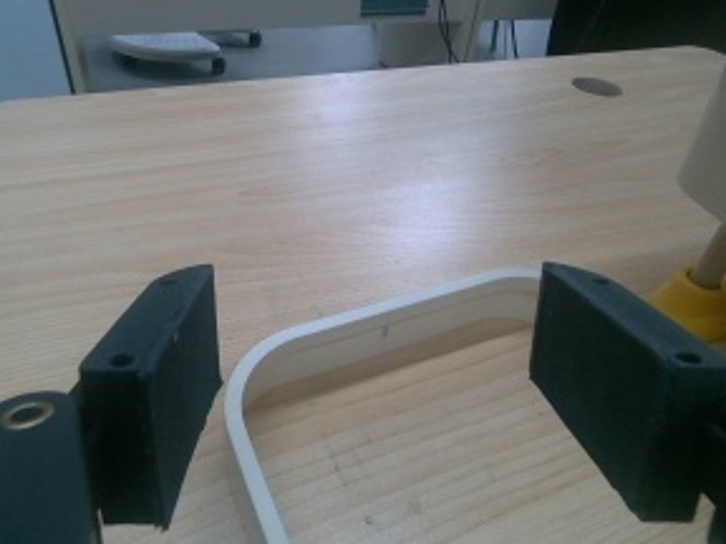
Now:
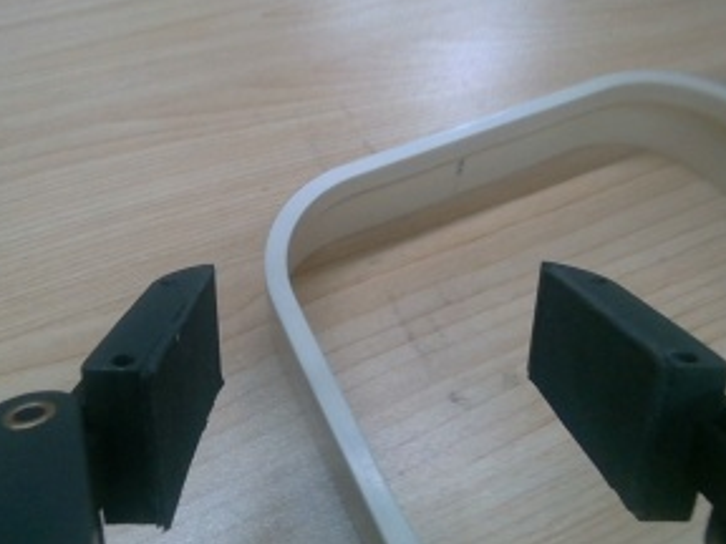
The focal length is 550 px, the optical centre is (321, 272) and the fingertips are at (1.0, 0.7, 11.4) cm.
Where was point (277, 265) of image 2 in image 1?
[234, 397]
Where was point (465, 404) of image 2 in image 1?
[376, 526]
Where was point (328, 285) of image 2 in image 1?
[274, 422]
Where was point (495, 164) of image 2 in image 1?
[414, 331]
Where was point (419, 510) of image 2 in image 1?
out of view
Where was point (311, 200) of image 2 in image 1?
[269, 349]
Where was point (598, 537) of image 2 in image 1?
out of view
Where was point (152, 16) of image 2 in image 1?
[150, 186]
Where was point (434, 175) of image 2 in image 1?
[366, 336]
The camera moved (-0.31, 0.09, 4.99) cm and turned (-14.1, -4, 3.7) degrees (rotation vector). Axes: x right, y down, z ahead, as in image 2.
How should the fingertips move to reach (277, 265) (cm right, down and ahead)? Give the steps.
Match in image 1: (234, 397)
Lens distortion: small
Without the rotation = (234, 397) rotated by (14.1, 4, -3.7) degrees = (279, 263)
Shift in x = 279 - 277 = 2 px, too small to triangulate
Estimated depth ~ 14.8 cm
Right of the camera = (x - centre x) * depth / focal length = (277 - 321) * 14.8 / 550 = -1.2 cm
Down from the camera = (y - centre y) * depth / focal length = (265 - 272) * 14.8 / 550 = -0.2 cm
From the fingertips = (right, down, depth) - fingertips = (-1.2, -0.2, 14.8) - (1.0, 0.7, 11.4) = (-2.2, -0.9, 3.4) cm
Between the fingers? no
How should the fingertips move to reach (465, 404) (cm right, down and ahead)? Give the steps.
Match in image 1: (376, 526)
Lens distortion: small
Without the rotation = (376, 526) rotated by (14.1, 4, -3.7) degrees = (421, 373)
Shift in x = 421 - 465 = -44 px
Pixels from centre = 421 - 321 = 100 px
Depth = (focal length * move right - pixels from centre * move ahead) / shift = (550 * (-0.31) - 100 * 4.99) / (-44) = (-170.5 - 499) / (-44) = -669.5 / (-44) = 15.2 cm
Right of the camera = (x - centre x) * depth / focal length = (465 - 321) * 15.2 / 550 = 4.0 cm
Down from the camera = (y - centre y) * depth / focal length = (404 - 272) * 15.2 / 550 = 3.6 cm
From the fingertips = (right, down, depth) - fingertips = (4.0, 3.6, 15.2) - (1.0, 0.7, 11.4) = (3.0, 2.9, 3.8) cm
Between the fingers? no
